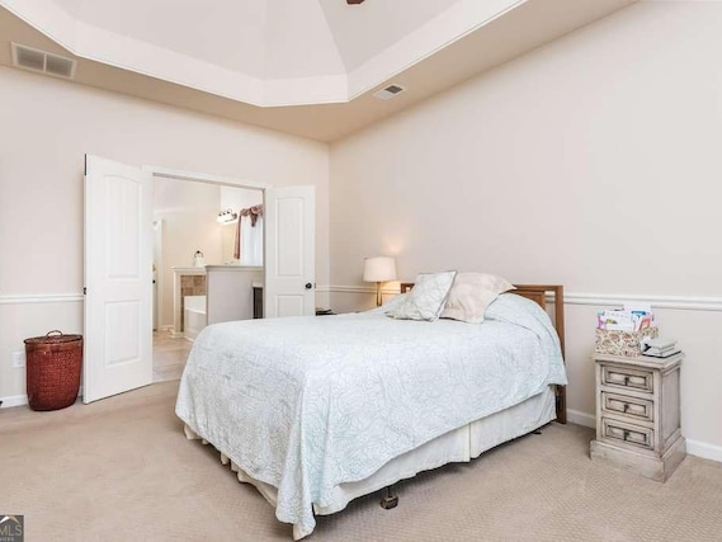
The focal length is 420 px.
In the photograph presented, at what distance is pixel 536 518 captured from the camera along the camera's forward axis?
175 centimetres

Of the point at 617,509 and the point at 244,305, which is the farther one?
the point at 244,305

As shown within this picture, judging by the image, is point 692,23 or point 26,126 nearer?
point 692,23

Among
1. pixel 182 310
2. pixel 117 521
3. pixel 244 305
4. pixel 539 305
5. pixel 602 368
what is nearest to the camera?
pixel 117 521

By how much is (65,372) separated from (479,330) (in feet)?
10.1

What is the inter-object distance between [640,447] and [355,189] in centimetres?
361

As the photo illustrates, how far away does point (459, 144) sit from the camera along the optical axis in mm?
3705

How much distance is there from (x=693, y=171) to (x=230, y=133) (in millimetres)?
4017

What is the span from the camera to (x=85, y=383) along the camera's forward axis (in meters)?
3.28

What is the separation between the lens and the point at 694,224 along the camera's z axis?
2.42 m

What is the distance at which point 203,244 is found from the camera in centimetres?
784

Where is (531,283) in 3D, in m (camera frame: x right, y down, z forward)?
(1.27, 0.09, 3.18)

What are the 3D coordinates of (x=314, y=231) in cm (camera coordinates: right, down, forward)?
(-53, -44, 469)

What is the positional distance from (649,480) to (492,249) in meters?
1.84

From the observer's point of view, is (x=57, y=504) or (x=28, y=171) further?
(x=28, y=171)

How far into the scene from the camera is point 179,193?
7.55 m

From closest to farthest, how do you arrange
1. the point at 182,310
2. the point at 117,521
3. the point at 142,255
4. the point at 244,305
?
the point at 117,521
the point at 142,255
the point at 244,305
the point at 182,310

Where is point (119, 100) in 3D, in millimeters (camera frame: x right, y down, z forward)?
(-2222, -1566, 3783)

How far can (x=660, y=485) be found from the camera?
6.73 feet

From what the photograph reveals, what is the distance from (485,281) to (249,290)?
12.7 feet

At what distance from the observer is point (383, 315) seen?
10.1ft

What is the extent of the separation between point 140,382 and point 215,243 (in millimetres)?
4573

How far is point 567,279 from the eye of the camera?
2.98 m
